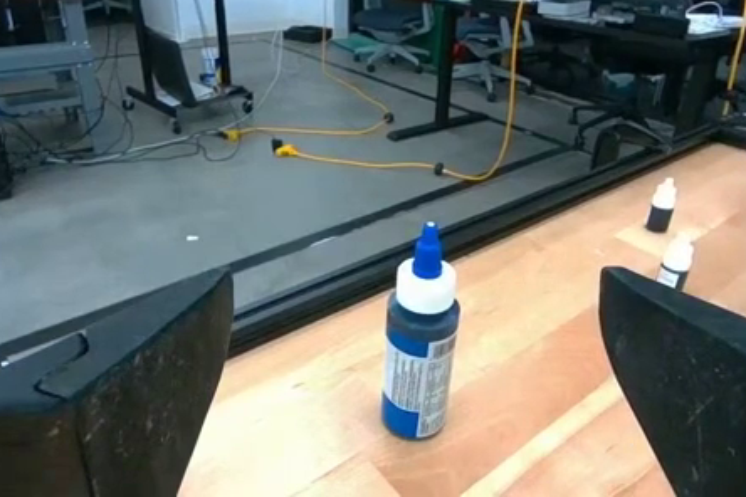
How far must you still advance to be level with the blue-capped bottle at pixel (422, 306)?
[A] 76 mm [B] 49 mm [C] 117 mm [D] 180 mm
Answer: [C]
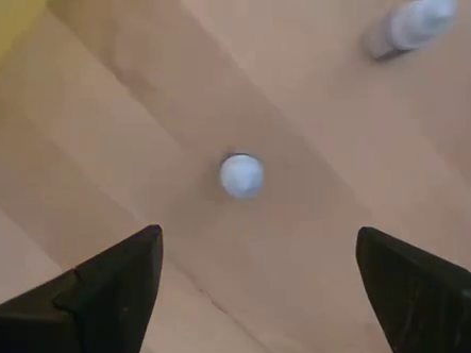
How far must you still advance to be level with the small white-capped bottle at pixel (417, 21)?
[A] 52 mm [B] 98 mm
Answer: [A]
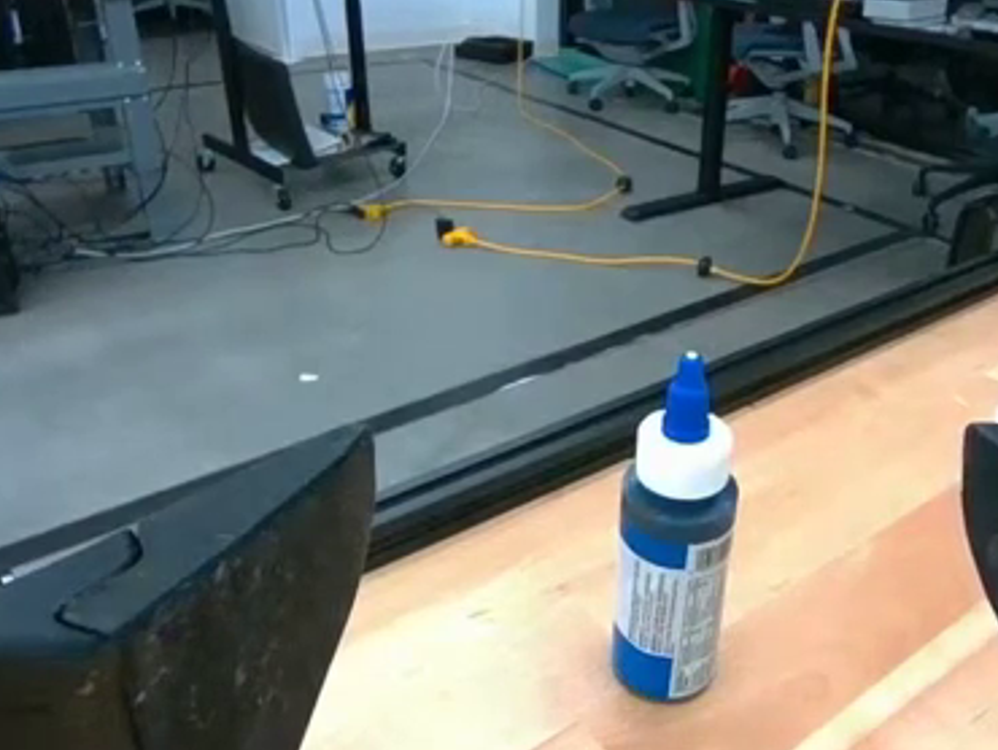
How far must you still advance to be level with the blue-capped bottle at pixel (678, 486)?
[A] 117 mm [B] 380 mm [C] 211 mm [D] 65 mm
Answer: [A]
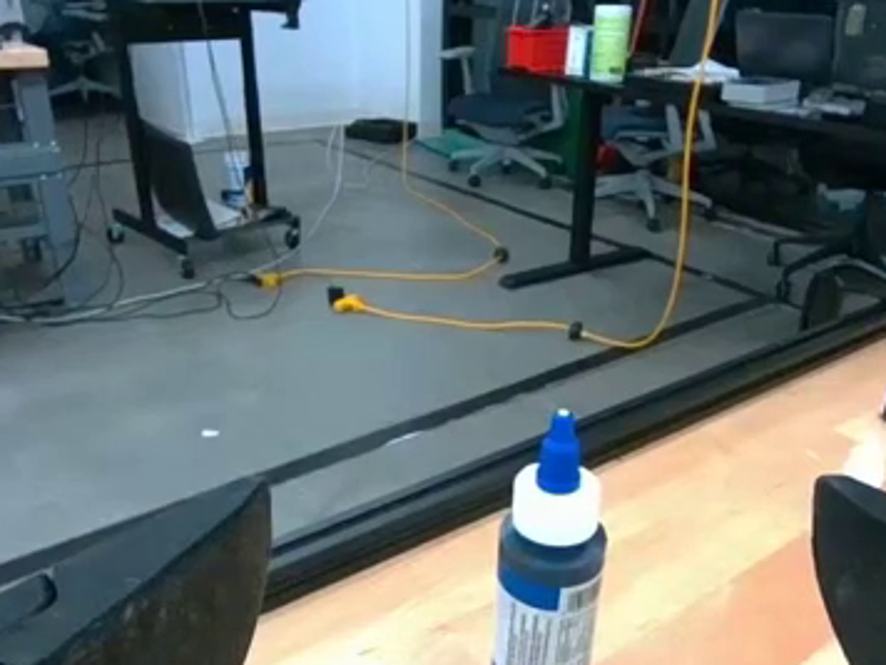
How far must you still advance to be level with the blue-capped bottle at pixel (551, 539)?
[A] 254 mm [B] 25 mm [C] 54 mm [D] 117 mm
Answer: [D]
